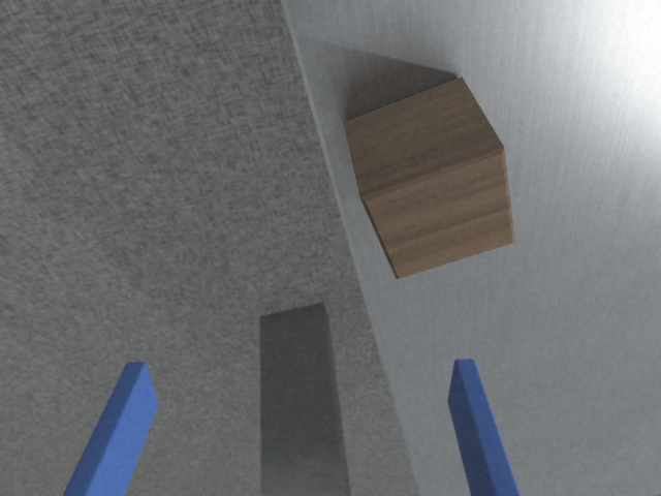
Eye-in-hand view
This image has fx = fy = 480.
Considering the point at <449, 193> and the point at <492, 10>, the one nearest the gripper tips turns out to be the point at <449, 193>.
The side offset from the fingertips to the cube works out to 4.3 cm to the right.
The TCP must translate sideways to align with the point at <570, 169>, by 12.8 cm to the right.
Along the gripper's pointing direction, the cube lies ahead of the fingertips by 6.2 cm.
